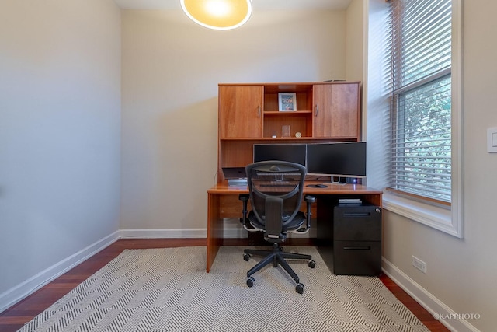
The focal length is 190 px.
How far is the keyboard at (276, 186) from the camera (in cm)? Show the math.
Edge pixels: (259, 185), (297, 186)
Physical span ≈ 31.8 cm
Apparent span = √((297 - 259)² + (186 - 185)²) = 38 px
Distance = focal length · physical span / apparent span = 190 · 31.8 / 38 = 159.0 cm
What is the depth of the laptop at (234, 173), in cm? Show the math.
Edge pixels: (223, 173), (246, 172)
Physical span ≈ 26.6 cm
Apparent span = √((246 - 223)² + (173 - 172)²) = 23 px
Distance = focal length · physical span / apparent span = 190 · 26.6 / 23 = 219.7 cm
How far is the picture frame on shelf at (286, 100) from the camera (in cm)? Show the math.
Edge pixels: (287, 92), (287, 111)
Physical span ≈ 23.6 cm
Apparent span = 111 - 92 = 19 px
Distance = focal length · physical span / apparent span = 190 · 23.6 / 19 = 236.0 cm
